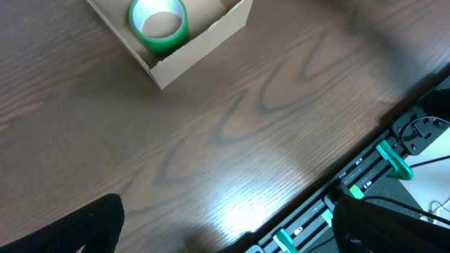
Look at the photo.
> What is the projected distance from the fingertips to the box located at <204, 46> along the approach direction?
30.5 centimeters
> What is the projected distance from the fingertips to the black rail located at <339, 190> along the approach direction?
21.3 centimeters
> Which way to the black rail located at <339, 190> from the tool tip, left or right?
right
> Relative to the gripper, is the box located at <204, 46> on the left? Write 1 for yes and 0 for no.
1
> In the wrist cam view, is the box located at <204, 46> up or down from where the gripper points, and by how much?
up by 2.9 centimeters
